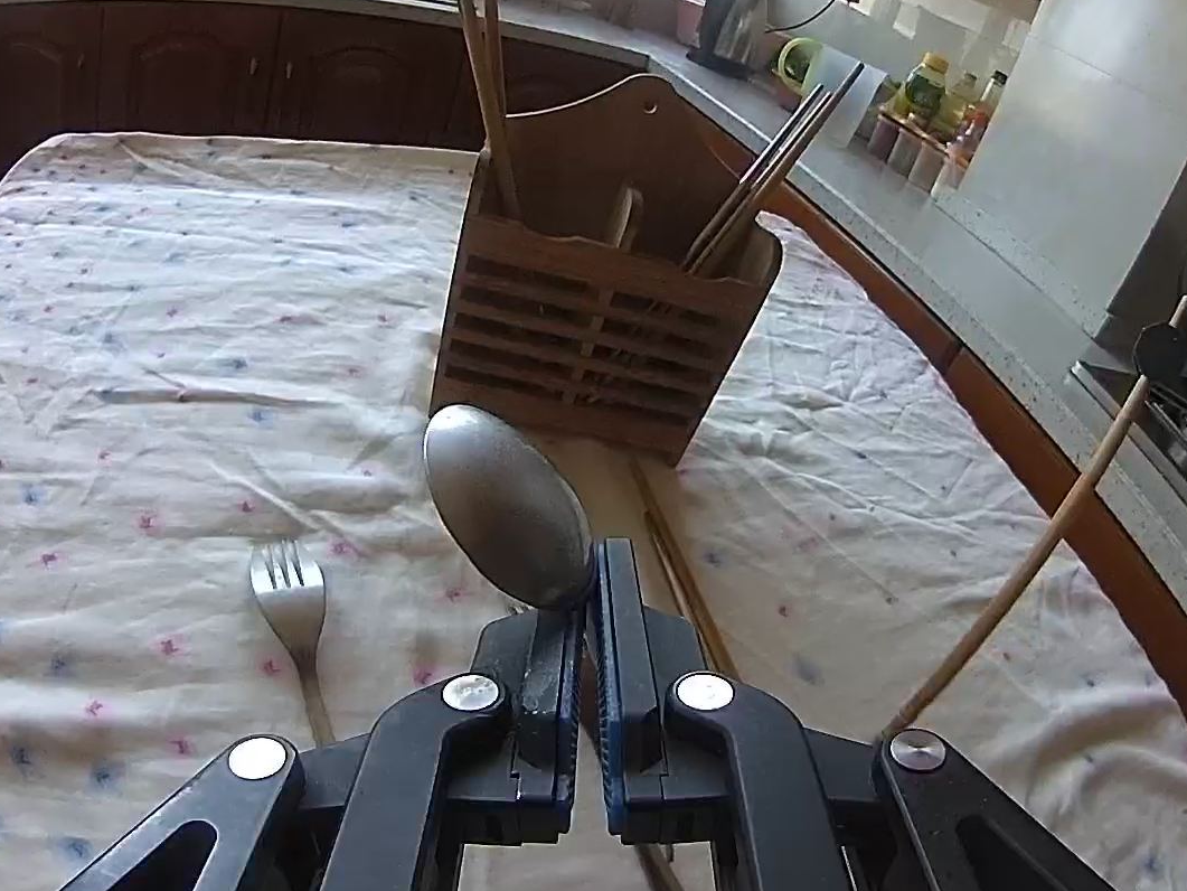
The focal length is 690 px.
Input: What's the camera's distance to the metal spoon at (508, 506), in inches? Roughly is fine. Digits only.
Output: 4
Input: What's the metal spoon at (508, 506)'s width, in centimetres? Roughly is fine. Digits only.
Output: 2
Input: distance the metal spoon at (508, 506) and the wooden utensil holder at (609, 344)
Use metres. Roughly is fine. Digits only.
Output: 0.24
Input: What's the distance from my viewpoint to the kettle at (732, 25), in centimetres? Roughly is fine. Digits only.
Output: 131
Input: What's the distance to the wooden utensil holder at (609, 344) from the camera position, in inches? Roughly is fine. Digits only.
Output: 13
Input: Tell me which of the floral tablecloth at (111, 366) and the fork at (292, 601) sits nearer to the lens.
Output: fork
